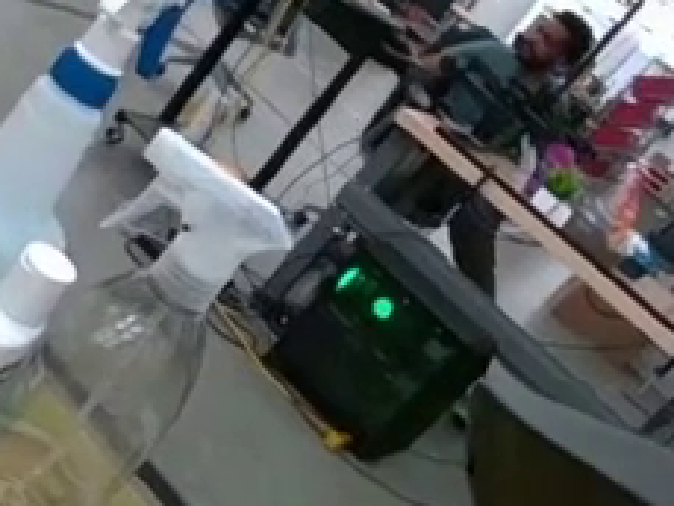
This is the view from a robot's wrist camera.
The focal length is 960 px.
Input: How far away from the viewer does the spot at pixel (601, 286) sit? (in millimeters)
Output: 2863
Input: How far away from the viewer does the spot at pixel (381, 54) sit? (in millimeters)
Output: 3304
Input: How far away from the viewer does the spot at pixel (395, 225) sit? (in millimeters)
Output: 3145
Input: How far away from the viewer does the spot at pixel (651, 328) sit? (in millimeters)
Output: 2868
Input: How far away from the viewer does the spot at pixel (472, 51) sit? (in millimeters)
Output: 3435
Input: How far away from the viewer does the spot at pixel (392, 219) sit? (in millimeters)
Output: 3180
